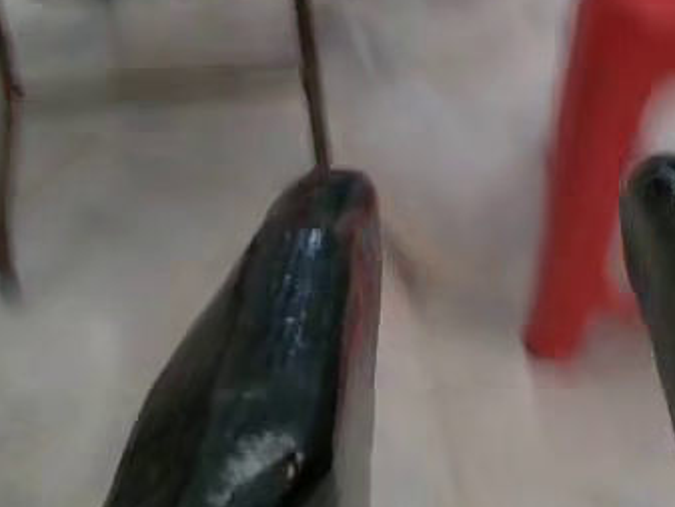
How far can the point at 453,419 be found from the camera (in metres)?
0.855

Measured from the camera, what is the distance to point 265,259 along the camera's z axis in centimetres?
7.1

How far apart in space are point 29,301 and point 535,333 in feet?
1.999

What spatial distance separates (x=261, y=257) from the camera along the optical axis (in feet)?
0.234

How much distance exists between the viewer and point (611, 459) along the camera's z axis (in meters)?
0.804

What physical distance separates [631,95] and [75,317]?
0.708 m

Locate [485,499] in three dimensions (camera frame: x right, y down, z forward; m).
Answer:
(0.149, 0.245, 0.806)

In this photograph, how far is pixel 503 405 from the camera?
0.852 metres

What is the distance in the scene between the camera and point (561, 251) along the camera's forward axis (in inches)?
28.40

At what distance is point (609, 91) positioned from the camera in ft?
1.833

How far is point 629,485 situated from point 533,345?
0.552 ft

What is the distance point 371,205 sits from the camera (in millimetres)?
85

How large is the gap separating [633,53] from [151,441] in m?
0.535

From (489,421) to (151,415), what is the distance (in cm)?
81.7

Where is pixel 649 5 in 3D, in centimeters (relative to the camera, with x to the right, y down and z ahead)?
(20.8, -16.5, 51.5)

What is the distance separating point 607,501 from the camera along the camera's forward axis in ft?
2.569

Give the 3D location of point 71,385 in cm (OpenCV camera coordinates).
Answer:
(-29.4, 14.7, 95.1)

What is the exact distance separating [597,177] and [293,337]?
1.990 ft
